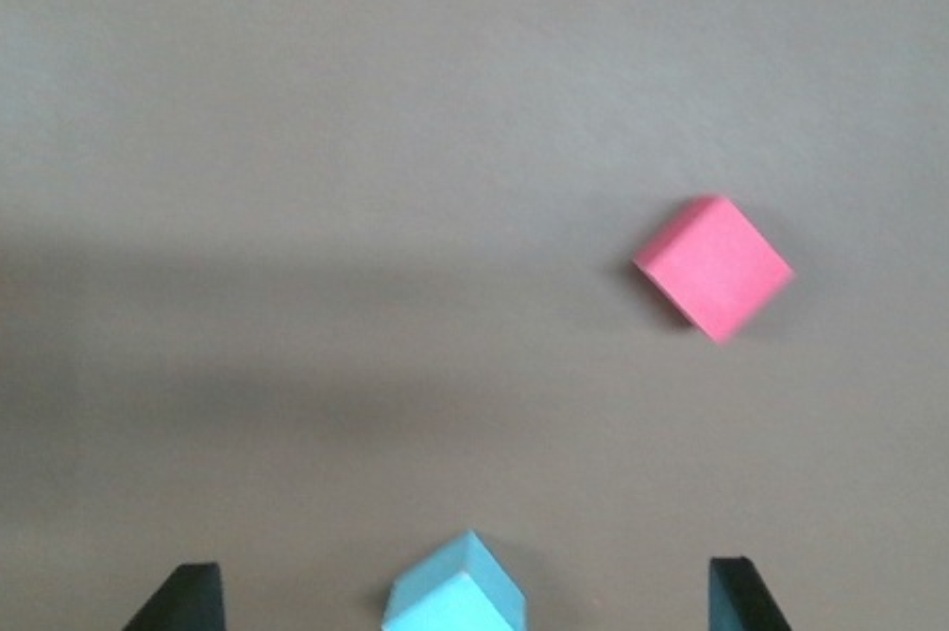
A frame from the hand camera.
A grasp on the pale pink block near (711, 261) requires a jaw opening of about 3 in.
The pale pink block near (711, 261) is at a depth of 18 in.
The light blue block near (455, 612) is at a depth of 19 in.
